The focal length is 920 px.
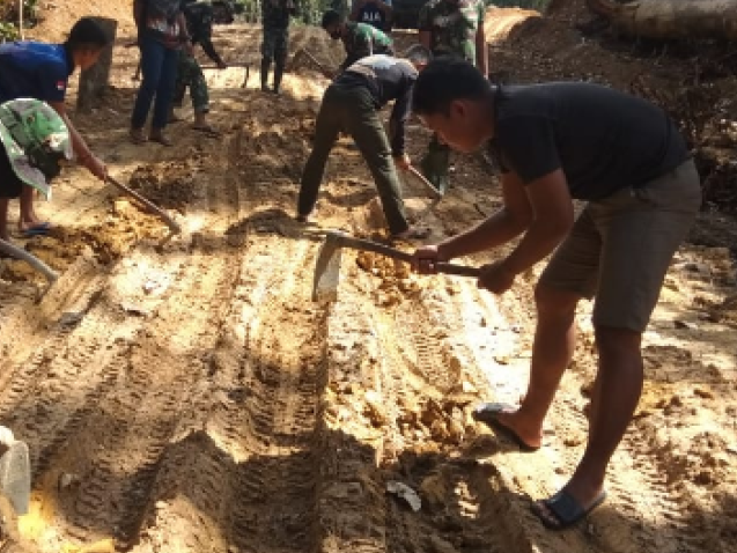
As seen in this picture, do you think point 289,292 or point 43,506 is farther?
point 289,292

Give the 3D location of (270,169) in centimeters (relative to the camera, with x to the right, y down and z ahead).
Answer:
(-97, -104, 895)

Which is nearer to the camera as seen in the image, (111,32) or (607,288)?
(607,288)

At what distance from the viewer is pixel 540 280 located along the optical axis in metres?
3.96

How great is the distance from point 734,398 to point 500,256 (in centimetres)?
228

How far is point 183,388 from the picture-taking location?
447cm

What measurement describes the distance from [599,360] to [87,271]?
375 centimetres

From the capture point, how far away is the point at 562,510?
3475 mm

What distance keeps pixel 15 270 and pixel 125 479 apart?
268cm

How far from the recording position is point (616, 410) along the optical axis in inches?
137

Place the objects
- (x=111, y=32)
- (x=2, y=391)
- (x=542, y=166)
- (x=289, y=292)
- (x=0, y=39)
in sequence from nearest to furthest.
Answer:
1. (x=542, y=166)
2. (x=2, y=391)
3. (x=289, y=292)
4. (x=111, y=32)
5. (x=0, y=39)

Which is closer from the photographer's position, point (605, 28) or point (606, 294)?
point (606, 294)

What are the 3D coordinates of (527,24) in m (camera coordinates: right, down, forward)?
(3.20, -5.13, 19.38)

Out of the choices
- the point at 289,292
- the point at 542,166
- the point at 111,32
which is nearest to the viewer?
the point at 542,166

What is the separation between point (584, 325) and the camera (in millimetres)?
5606

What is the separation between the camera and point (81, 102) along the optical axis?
1099 cm

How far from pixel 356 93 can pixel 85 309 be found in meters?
2.66

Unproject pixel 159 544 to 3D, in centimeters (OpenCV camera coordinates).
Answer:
(-70, 90, 300)

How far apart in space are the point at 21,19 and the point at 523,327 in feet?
38.0

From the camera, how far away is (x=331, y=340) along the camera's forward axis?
16.4 feet

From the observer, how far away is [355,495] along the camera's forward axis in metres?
3.44

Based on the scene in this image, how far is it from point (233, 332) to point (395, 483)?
177cm

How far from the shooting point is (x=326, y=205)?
8033 mm
